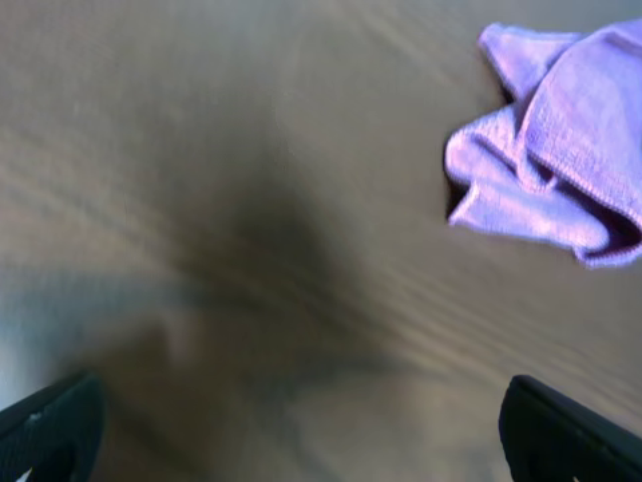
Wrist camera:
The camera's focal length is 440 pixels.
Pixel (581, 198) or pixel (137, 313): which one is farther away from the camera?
Pixel (581, 198)

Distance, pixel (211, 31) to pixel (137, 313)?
14.3 cm

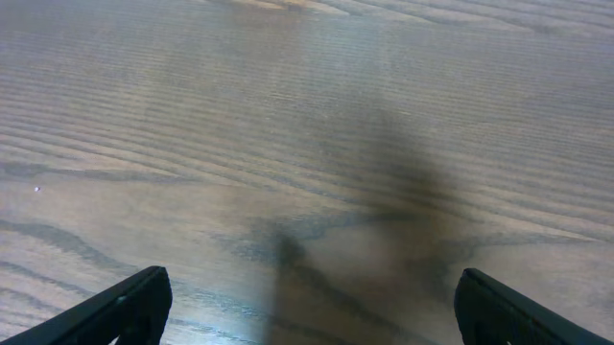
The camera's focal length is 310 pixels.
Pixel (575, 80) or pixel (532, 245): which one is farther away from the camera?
Pixel (575, 80)

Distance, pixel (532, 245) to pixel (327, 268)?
12.4 cm

